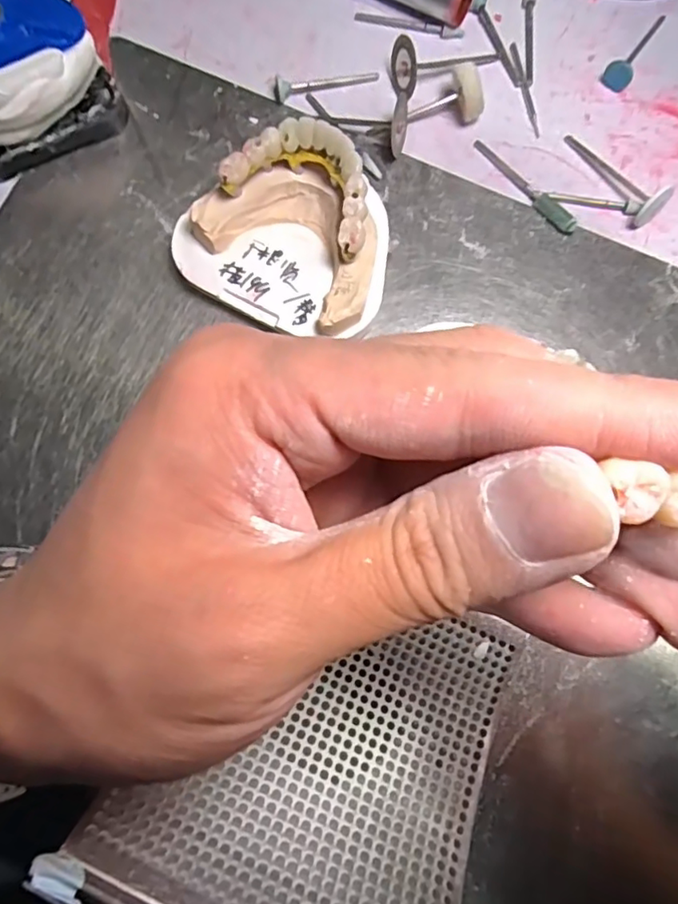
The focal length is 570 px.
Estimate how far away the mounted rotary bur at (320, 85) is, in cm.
23.3
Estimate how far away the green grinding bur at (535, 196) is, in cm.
22.5
